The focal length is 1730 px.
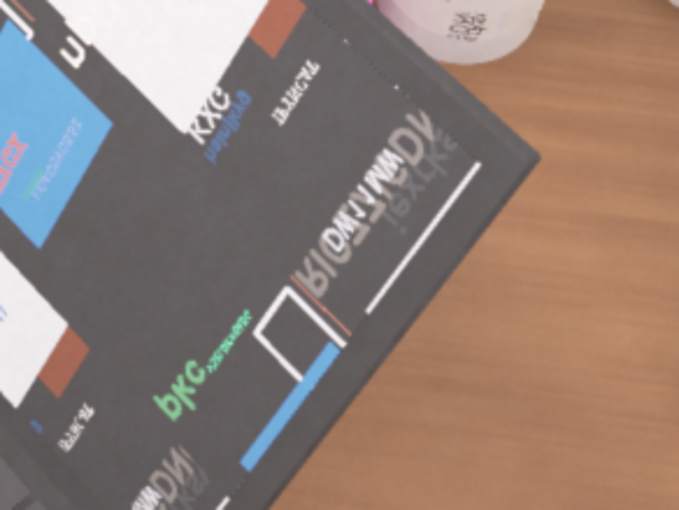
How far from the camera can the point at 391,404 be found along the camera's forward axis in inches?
22.28

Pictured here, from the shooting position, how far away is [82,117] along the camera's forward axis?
0.49 meters

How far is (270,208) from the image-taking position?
0.46 metres

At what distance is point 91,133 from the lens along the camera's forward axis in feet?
1.59

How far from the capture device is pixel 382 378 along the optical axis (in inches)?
22.43
